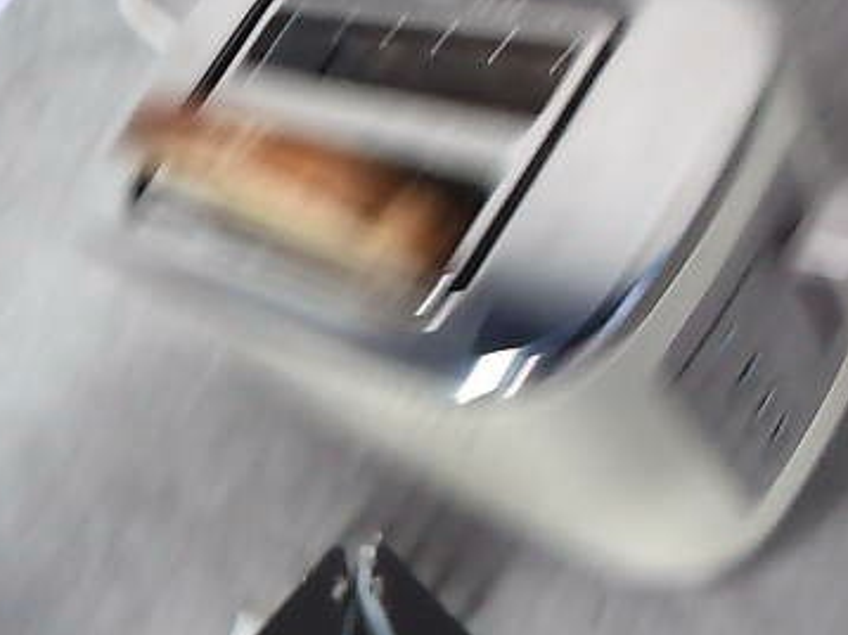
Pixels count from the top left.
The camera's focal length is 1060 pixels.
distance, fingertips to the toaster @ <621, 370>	16.8 cm
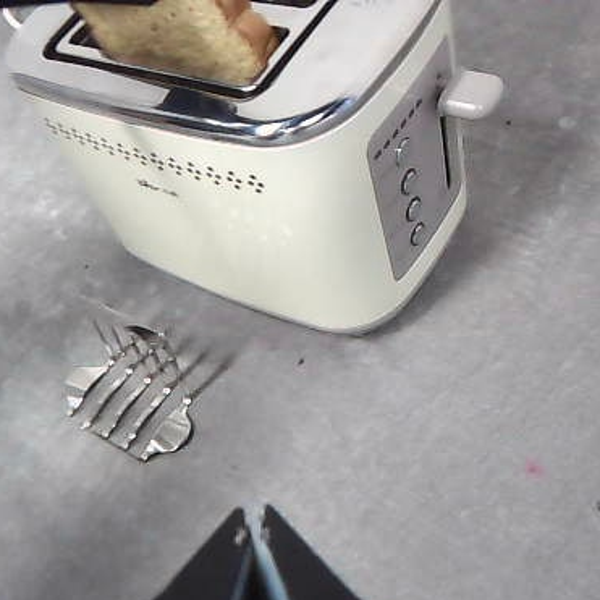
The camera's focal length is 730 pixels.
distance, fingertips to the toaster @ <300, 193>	26.5 cm
